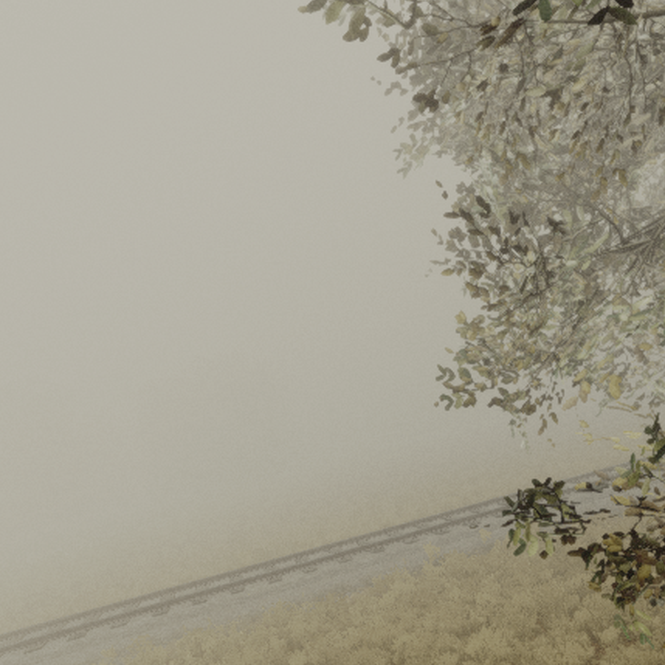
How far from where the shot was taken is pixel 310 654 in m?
9.14

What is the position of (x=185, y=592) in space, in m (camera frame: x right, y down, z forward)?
(-4.61, 8.21, 14.60)

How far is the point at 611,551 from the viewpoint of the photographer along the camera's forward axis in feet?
14.6

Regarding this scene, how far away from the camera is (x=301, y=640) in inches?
398

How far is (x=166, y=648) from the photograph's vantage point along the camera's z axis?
36.6ft

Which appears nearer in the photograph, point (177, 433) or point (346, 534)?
point (346, 534)

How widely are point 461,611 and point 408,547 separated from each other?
436cm

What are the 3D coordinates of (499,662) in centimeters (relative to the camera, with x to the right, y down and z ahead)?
(277, 551, 771)

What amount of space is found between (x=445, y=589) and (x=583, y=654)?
431cm

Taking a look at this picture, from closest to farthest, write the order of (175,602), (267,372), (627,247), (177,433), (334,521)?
(627,247) → (175,602) → (334,521) → (177,433) → (267,372)

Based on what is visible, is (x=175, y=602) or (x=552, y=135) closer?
(x=552, y=135)

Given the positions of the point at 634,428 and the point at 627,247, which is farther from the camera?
the point at 634,428

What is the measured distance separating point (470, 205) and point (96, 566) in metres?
26.8

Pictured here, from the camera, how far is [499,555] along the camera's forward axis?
1182 centimetres

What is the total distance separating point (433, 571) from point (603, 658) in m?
5.93

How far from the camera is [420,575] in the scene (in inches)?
475

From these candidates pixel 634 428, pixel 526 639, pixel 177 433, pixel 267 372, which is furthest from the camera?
pixel 267 372
